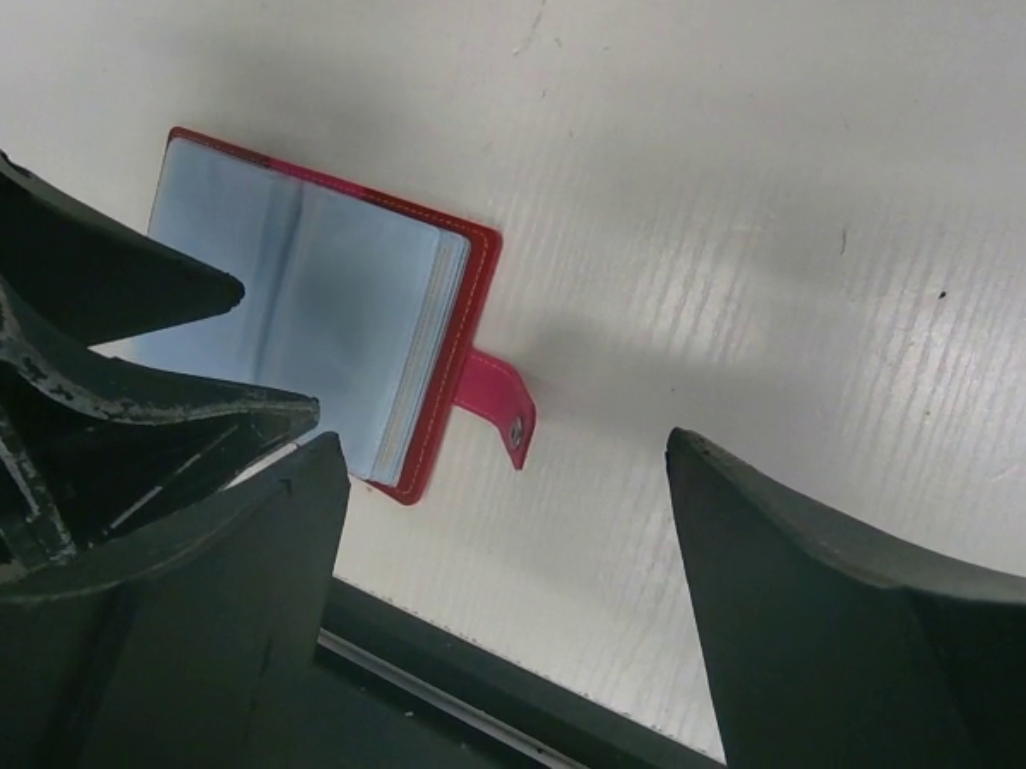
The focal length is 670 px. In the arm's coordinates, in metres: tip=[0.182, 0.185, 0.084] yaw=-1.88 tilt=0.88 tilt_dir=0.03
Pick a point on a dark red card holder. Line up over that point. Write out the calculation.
Dark red card holder: at (471, 379)
Spot straight below the gripper: (597, 406)
Error right in the image ~ -0.044 m
Error up in the image ~ 0.008 m
Image right, in the arm's axes = (cos(yaw), sin(yaw)) = (cos(-1.88), sin(-1.88)) = (-0.304, -0.953)
Image up, in the arm's axes = (-sin(yaw), cos(yaw)) = (0.953, -0.304)
Move = error right * image right + error up * image up = -0.044 * (-0.304, -0.953) + 0.008 * (0.953, -0.304) = (0.021, 0.039) m
New position = tip + move = (0.182, 0.185) + (0.021, 0.039) = (0.203, 0.224) m
Length of the move = sqrt(0.021**2 + 0.039**2) = 0.044 m
Lined up before moving (within 0.02 m)? 0.044 >= 0.02, so no
